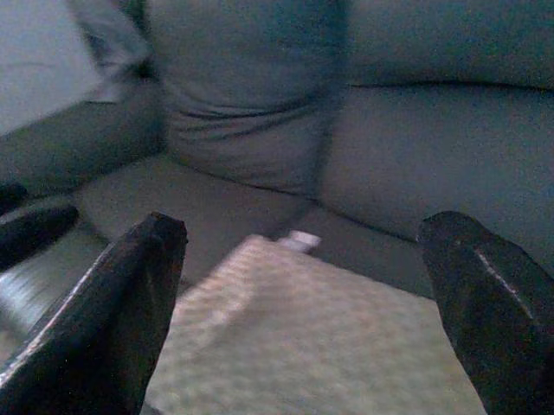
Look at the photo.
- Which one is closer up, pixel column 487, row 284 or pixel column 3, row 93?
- Pixel column 487, row 284.
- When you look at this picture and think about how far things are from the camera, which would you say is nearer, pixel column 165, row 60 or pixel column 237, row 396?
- Pixel column 237, row 396.
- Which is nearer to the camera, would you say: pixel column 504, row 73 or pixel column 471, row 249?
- Pixel column 471, row 249.
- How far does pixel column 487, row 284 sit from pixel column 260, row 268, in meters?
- 0.44 meters.
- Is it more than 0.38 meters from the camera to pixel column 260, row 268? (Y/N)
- Y.
